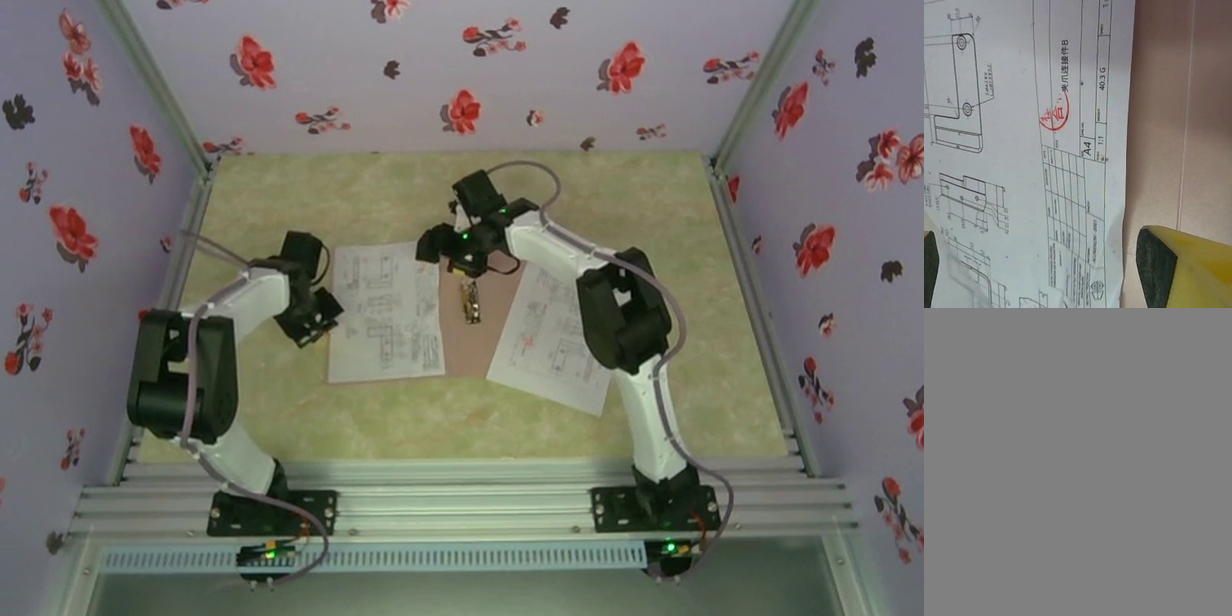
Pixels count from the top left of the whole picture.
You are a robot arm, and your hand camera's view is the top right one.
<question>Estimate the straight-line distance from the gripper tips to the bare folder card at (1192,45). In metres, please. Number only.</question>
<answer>0.088</answer>
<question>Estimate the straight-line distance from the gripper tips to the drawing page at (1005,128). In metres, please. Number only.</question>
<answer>0.092</answer>
